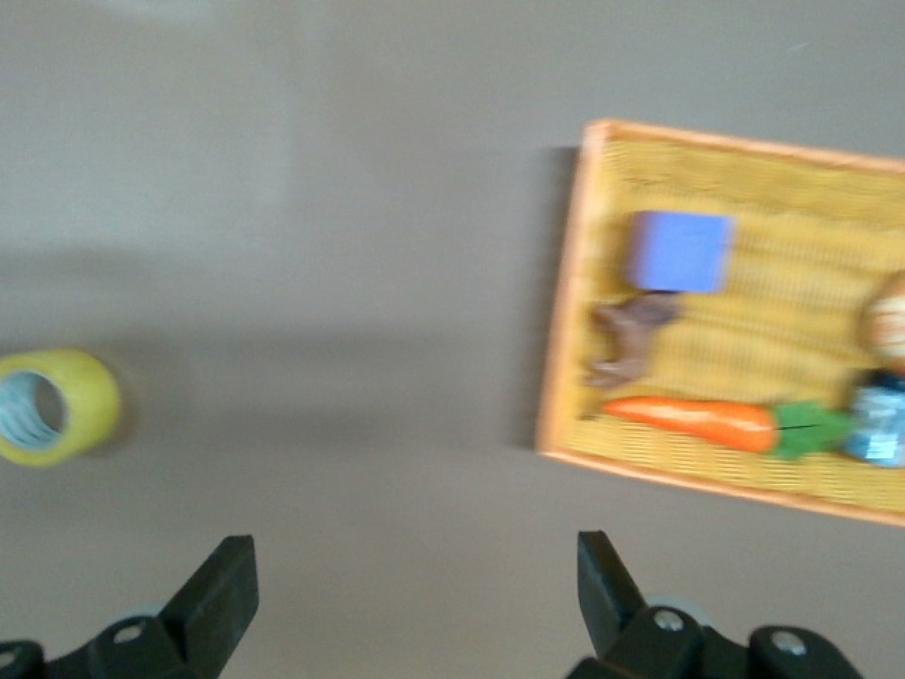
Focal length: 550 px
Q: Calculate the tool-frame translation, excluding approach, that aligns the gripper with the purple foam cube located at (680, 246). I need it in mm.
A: You'd move 194 mm to the right and 103 mm up.
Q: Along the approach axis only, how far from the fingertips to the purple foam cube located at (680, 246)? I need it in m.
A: Looks like 0.29 m.
